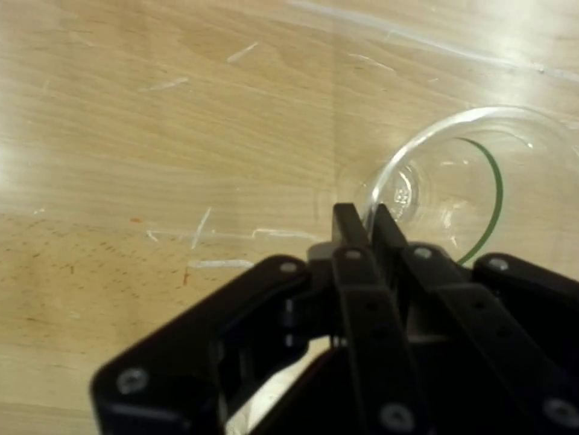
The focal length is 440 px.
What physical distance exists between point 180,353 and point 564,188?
0.246 meters

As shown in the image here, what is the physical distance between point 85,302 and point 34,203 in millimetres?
64

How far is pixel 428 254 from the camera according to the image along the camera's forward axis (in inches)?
4.98

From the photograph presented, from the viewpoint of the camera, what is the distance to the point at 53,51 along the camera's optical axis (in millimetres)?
233

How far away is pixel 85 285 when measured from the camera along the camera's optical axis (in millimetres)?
261

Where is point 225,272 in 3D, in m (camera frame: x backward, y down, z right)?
(-0.261, 0.033, -0.037)

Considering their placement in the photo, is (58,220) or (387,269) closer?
(387,269)

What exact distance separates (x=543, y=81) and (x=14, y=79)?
283 millimetres

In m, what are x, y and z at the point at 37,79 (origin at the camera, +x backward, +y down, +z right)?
(-0.236, -0.073, -0.134)

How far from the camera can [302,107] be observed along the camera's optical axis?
0.242 meters

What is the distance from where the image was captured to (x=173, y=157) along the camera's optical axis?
0.247 m

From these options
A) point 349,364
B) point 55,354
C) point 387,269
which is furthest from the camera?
point 55,354

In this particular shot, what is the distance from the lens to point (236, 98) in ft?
0.790

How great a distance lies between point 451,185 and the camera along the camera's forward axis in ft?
0.812

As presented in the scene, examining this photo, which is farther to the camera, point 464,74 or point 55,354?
point 55,354

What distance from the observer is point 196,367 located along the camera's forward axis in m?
0.086

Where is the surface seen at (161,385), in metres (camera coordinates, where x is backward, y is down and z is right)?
(-0.081, 0.031, -0.023)

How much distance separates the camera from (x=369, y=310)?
0.310 feet

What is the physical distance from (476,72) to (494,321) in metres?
0.187

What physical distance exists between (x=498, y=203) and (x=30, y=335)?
0.940 feet

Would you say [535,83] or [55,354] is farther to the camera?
[55,354]

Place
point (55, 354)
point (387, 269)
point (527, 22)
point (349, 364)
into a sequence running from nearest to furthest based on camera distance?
point (349, 364) < point (387, 269) < point (527, 22) < point (55, 354)

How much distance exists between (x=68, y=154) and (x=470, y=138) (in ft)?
0.726
